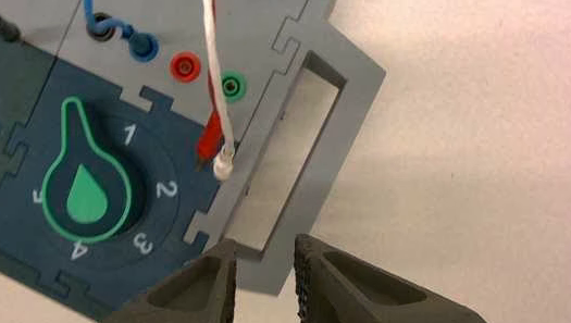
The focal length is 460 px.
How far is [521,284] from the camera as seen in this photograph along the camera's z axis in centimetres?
30.9

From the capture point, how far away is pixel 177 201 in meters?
0.217

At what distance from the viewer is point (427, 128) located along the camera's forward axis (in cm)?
30.7

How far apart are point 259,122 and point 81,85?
0.291 ft

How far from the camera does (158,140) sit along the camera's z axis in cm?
21.7

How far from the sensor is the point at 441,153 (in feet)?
1.007

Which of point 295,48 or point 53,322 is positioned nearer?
point 295,48

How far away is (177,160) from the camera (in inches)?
8.55

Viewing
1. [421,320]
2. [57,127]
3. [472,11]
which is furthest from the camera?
[472,11]

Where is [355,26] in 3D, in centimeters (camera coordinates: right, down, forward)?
(4.4, -8.7, 30.5)

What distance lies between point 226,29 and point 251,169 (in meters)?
0.067

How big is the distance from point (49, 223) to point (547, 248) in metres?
0.297

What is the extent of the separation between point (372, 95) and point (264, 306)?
164 millimetres

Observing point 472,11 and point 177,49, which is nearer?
point 177,49

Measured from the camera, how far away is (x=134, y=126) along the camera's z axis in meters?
0.217

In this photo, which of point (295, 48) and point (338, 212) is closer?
point (295, 48)

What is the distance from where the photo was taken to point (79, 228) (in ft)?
0.644

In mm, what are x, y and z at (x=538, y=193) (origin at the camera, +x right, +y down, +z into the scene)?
(159, 20, 308)

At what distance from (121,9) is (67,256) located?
0.123 meters

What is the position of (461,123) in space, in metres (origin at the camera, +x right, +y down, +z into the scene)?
(0.111, -0.024, 0.307)

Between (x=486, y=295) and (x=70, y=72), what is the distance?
28.2cm

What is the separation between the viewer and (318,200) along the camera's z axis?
21.9 centimetres

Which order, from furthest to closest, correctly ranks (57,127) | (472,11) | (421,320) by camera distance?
(472,11)
(57,127)
(421,320)
